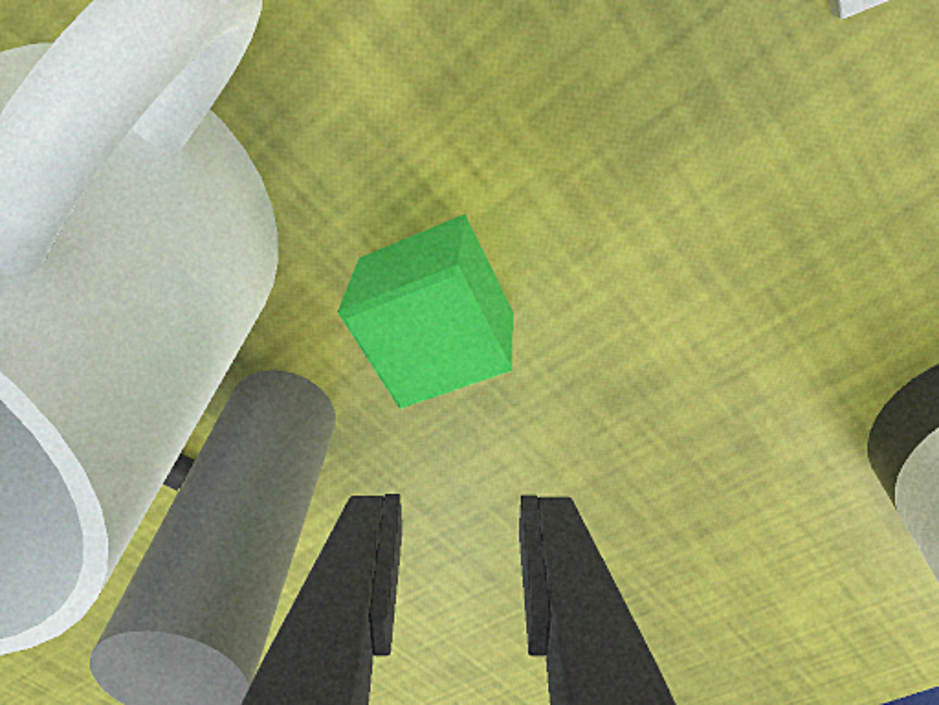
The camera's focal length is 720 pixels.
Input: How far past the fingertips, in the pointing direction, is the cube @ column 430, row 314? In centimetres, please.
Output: 3.0 centimetres.
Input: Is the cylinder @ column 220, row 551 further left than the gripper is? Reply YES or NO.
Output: YES.
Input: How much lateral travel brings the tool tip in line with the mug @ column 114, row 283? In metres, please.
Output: 0.045 metres left or so.
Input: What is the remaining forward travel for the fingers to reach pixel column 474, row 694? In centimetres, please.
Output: Roughly 5.5 centimetres ahead of the tips.
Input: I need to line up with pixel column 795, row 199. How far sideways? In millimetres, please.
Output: Close to 64 millimetres right.
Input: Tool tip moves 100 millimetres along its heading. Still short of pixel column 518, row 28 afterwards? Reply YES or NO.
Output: NO.
